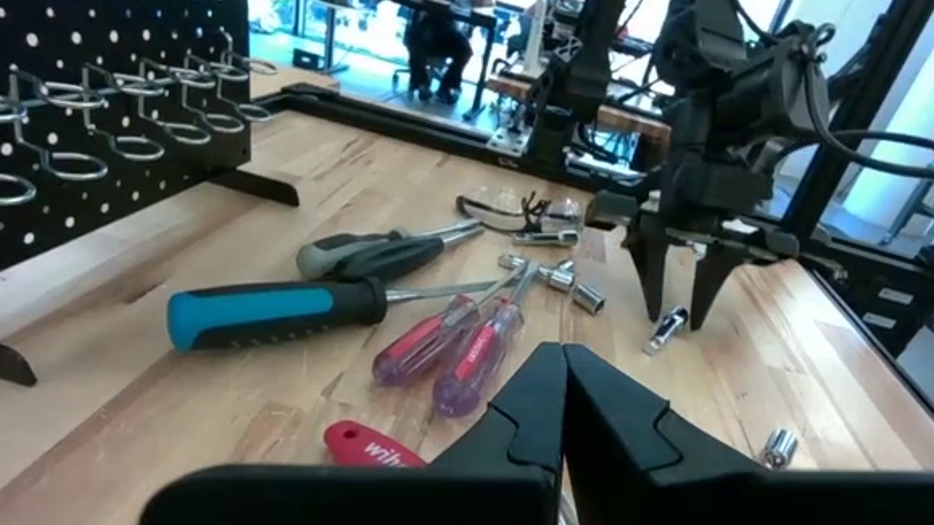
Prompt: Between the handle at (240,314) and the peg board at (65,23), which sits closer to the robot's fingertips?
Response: The handle

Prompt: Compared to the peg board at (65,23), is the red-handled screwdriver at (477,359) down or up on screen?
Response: Down

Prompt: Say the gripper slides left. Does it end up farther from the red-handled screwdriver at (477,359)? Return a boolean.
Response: False

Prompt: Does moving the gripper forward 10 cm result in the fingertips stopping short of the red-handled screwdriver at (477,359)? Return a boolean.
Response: True

